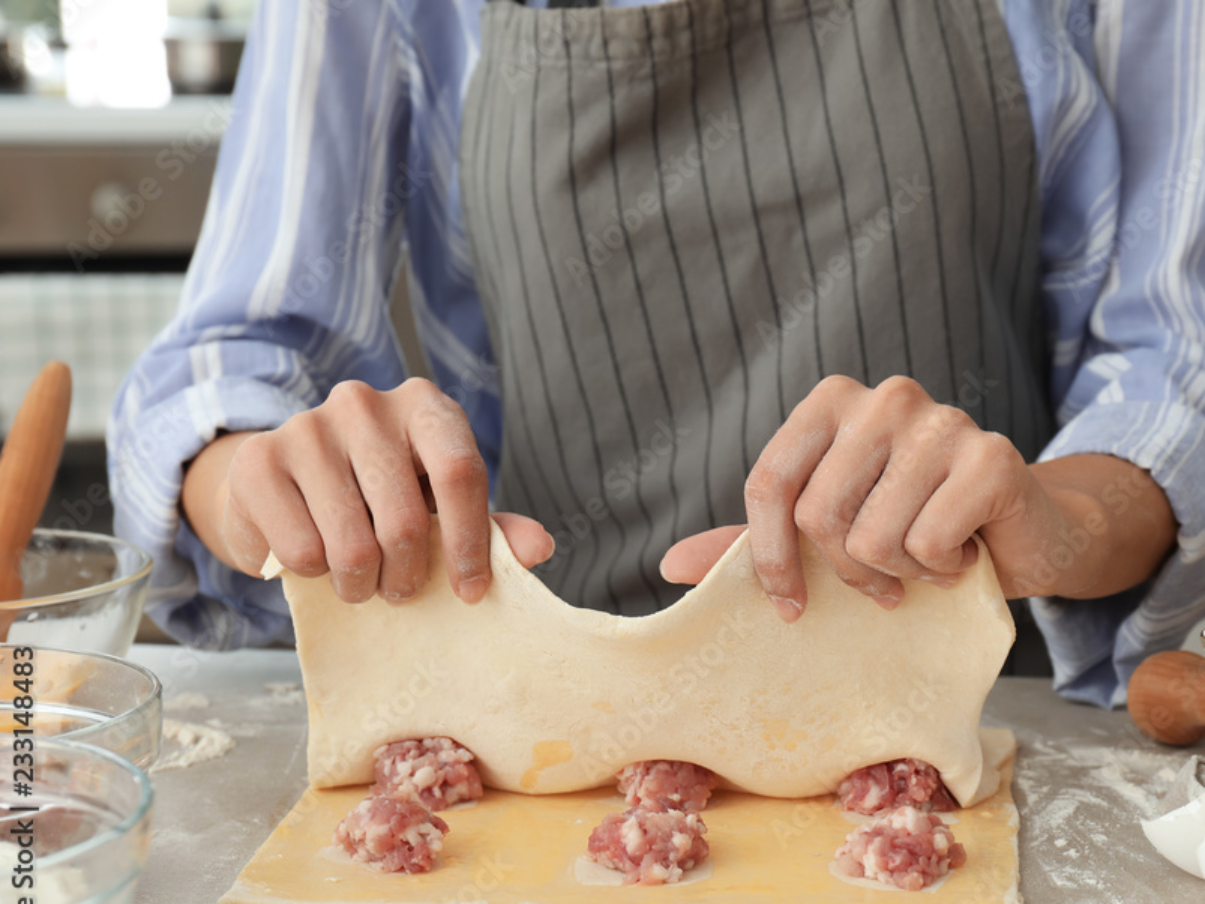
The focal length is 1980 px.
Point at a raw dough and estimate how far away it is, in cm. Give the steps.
Pixel: (737, 886)
Edges: (245, 868), (1013, 874)
Span in the image = sqrt((1013 - 245)^2 + (874 - 868)^2) = 768 px
True span ≈ 26.7 cm
Distance = focal length * true span / span in the image = 1980 * 26.7 / 768 = 68.8 cm
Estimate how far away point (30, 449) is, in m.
0.784
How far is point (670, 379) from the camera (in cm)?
93.2
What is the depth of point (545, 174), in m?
0.915
